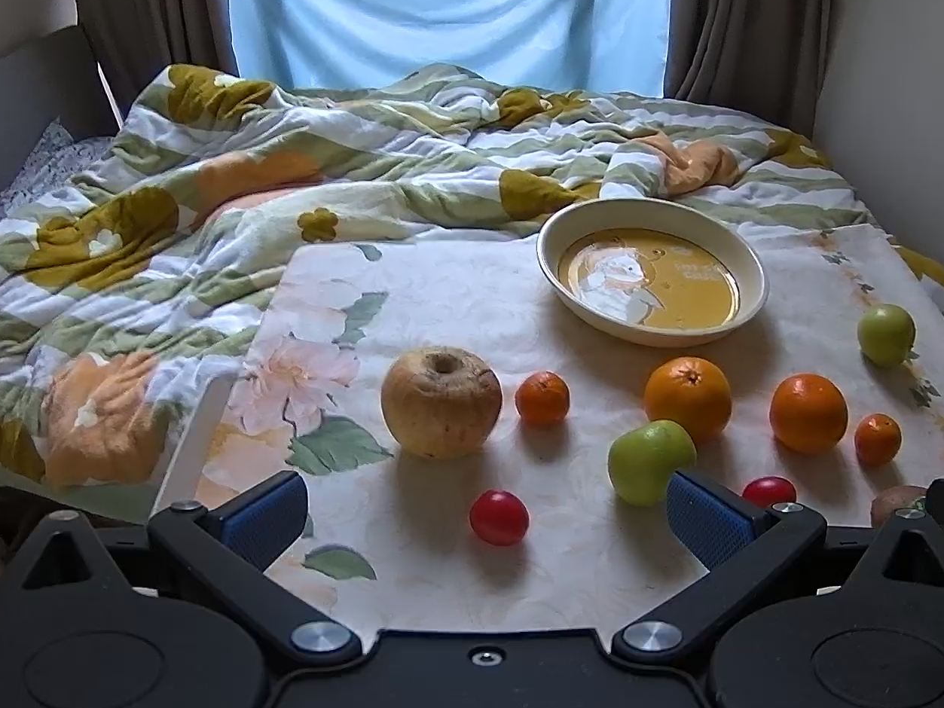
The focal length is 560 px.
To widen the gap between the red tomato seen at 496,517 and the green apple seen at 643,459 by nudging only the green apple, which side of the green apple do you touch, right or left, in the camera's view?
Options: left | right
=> left
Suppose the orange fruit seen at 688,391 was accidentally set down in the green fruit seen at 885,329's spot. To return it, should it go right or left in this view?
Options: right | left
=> left
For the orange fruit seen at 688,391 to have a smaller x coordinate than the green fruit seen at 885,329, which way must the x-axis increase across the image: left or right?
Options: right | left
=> right
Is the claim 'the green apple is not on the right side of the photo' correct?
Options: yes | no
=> no
